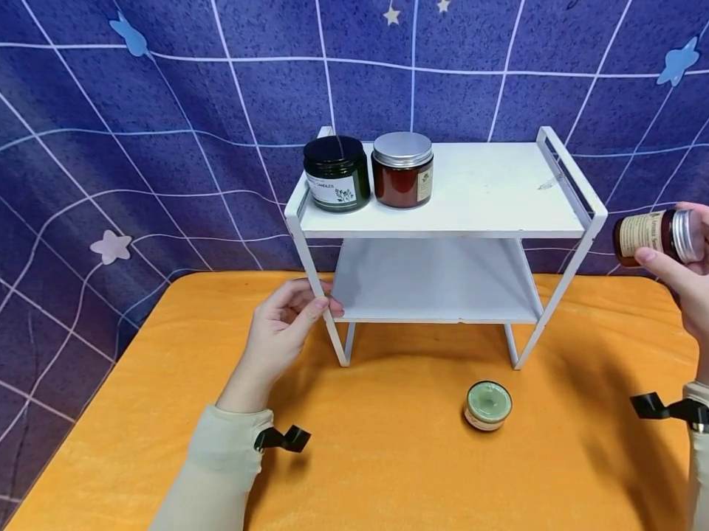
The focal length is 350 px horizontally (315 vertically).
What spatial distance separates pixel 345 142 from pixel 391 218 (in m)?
0.089

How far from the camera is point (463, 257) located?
52.1 cm

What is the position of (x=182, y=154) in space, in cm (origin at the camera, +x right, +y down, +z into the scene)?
(-24.6, -17.8, 55.4)

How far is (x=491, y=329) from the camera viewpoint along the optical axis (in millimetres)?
605

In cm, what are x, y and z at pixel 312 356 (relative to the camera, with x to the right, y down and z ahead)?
(-6.9, 17.0, 61.3)

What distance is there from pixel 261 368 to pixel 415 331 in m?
0.296

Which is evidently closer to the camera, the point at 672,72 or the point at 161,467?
the point at 672,72

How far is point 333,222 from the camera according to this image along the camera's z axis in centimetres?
35.7

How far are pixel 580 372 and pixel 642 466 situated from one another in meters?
0.150

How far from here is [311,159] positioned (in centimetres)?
33.6

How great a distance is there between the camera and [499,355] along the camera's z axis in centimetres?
56.7

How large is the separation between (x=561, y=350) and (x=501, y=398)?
19.0 cm

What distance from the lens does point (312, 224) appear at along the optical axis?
356mm

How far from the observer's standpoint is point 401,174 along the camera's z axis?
339 mm

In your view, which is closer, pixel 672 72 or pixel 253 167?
pixel 672 72

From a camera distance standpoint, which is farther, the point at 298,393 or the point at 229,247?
the point at 229,247

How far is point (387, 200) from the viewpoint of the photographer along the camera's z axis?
0.359 metres

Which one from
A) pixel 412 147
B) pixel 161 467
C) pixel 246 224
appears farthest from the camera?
pixel 246 224

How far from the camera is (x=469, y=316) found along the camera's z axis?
44.9 cm

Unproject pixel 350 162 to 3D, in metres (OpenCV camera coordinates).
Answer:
(-0.003, -0.108, 0.335)

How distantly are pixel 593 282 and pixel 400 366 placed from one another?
1.421 ft

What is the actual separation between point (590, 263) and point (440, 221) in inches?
18.90

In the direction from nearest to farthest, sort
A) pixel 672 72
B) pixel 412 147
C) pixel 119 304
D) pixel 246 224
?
pixel 412 147 → pixel 672 72 → pixel 246 224 → pixel 119 304
